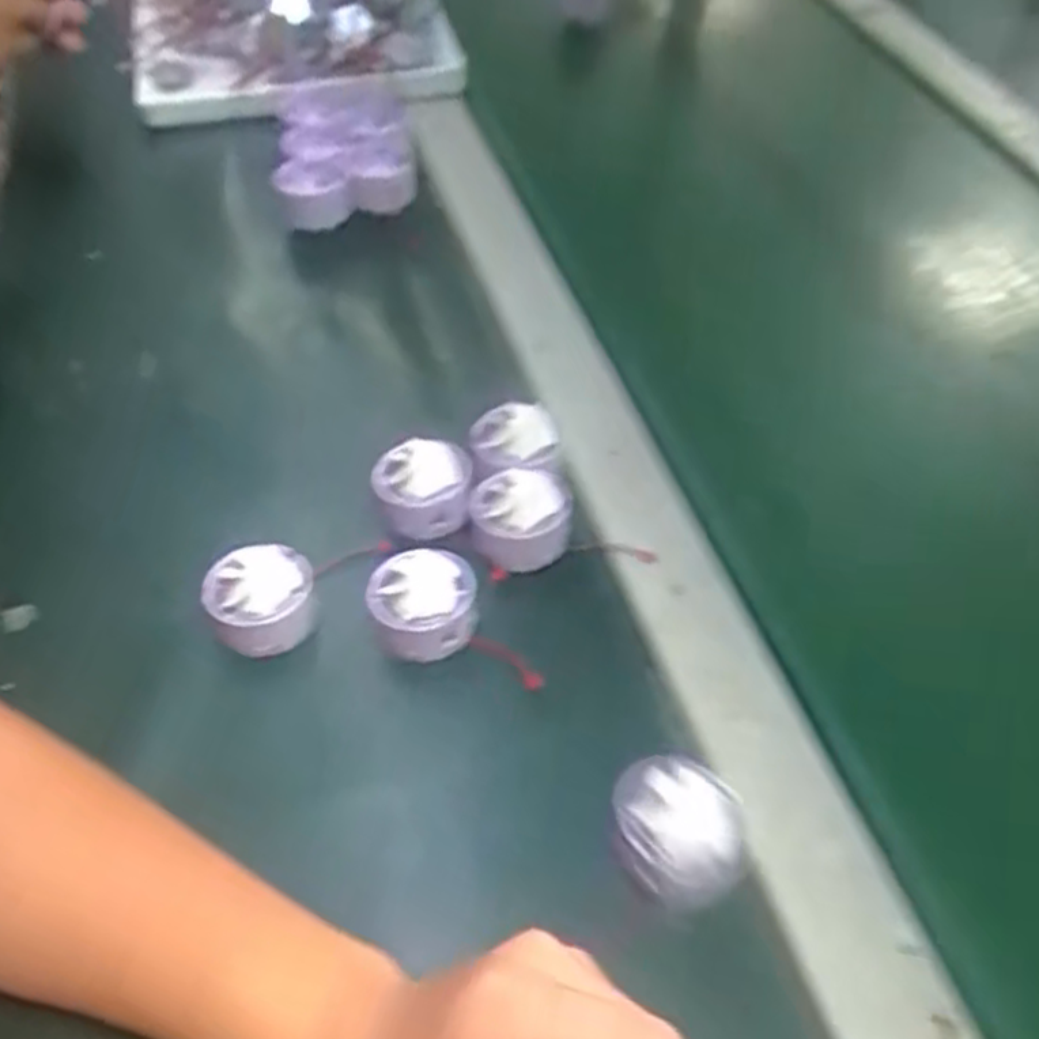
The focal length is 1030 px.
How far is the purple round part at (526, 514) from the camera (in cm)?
51.0
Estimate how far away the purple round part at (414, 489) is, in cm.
52.0
